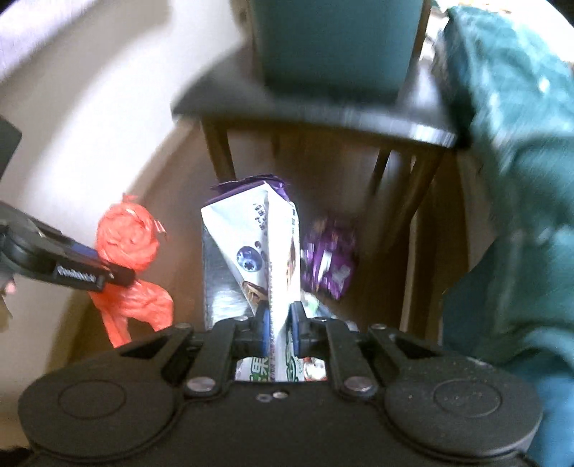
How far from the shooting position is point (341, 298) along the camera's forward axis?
628 millimetres

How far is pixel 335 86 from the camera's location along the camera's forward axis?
0.28 metres

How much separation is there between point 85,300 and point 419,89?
3.114 ft

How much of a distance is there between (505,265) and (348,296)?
1.512 ft

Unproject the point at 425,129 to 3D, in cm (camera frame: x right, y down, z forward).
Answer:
(17.3, -13.7, 26.6)

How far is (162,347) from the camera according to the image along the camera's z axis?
0.247 ft

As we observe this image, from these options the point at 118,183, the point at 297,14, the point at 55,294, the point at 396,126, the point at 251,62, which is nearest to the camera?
the point at 297,14

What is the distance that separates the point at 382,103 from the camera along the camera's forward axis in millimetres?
280

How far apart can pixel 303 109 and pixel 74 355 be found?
2.828 ft

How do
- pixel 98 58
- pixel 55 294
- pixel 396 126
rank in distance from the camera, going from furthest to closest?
pixel 55 294 → pixel 98 58 → pixel 396 126

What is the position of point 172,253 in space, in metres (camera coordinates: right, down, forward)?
(-0.312, 0.027, 0.721)

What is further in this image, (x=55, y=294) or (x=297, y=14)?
(x=55, y=294)

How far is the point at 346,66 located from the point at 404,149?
0.13m

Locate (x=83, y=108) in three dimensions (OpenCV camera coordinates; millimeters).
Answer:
(-512, -350, 481)

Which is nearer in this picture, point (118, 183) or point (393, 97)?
point (393, 97)

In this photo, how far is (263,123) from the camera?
1.004ft

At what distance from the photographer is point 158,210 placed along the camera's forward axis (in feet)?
2.59

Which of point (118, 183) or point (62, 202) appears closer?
point (62, 202)

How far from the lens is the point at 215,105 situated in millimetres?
298

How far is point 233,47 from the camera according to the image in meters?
1.06

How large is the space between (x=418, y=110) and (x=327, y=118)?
124 millimetres

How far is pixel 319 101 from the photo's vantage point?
28.4 cm

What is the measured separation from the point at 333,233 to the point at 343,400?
1.924ft
